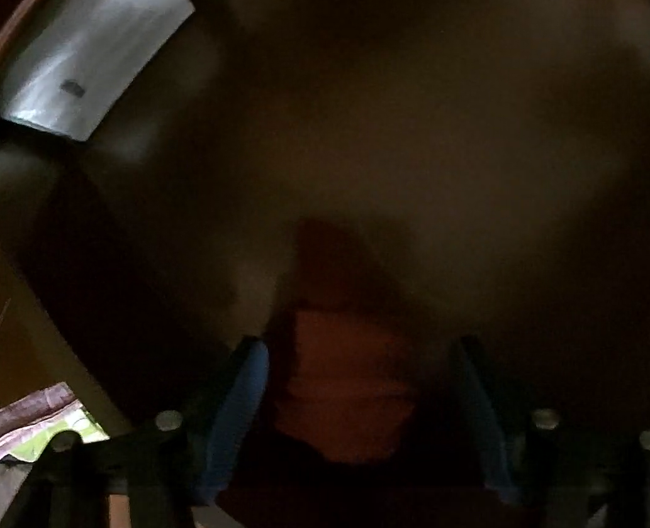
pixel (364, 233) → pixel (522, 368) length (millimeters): 85
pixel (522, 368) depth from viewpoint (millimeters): 137
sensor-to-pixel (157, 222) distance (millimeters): 153
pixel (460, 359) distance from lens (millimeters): 108
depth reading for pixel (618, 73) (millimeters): 122
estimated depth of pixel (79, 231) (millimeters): 151
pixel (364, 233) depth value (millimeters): 143
